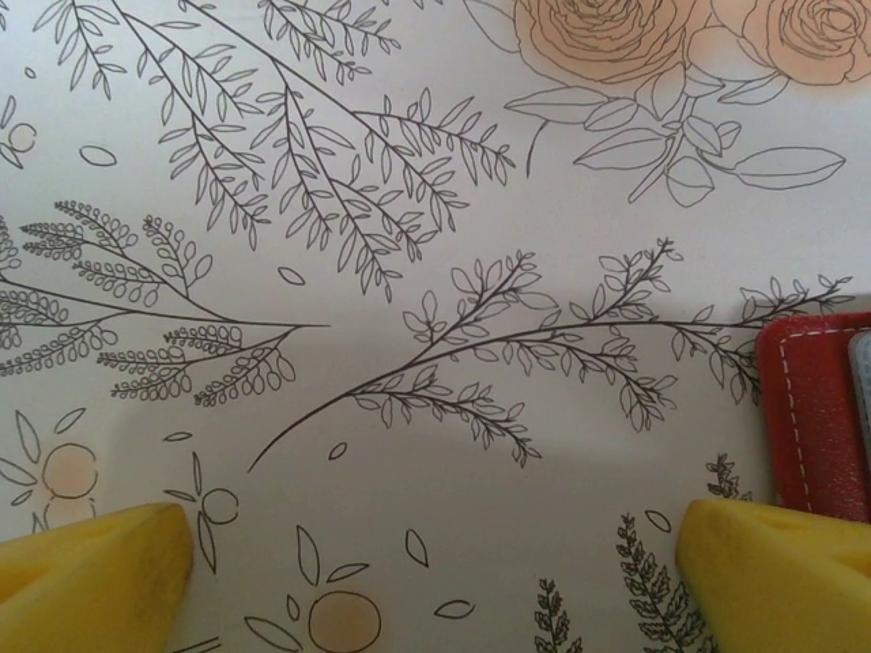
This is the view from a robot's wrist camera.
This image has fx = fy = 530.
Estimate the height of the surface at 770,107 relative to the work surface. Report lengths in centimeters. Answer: 0.0 cm
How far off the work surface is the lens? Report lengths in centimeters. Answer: 9.8 cm
